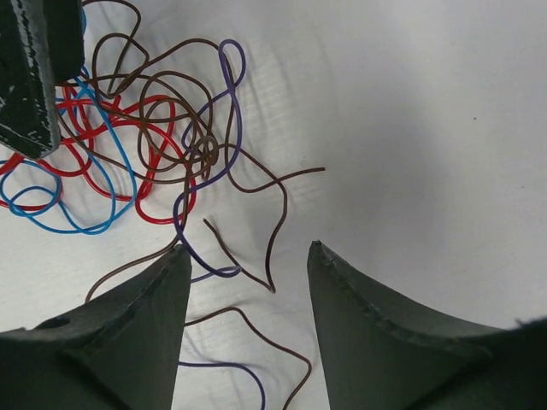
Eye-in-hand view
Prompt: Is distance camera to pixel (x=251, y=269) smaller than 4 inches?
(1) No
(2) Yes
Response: 1

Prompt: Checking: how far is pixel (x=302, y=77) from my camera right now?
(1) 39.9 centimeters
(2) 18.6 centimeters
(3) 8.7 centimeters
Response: 2

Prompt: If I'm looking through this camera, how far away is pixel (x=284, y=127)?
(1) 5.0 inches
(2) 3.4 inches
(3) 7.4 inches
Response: 3

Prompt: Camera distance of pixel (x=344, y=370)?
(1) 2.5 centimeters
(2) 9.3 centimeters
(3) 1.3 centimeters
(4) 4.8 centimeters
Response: 2

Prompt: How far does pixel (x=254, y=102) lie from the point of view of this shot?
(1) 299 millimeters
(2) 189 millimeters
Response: 2

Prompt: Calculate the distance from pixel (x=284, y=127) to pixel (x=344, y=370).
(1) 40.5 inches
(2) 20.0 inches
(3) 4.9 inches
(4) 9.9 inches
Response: 3

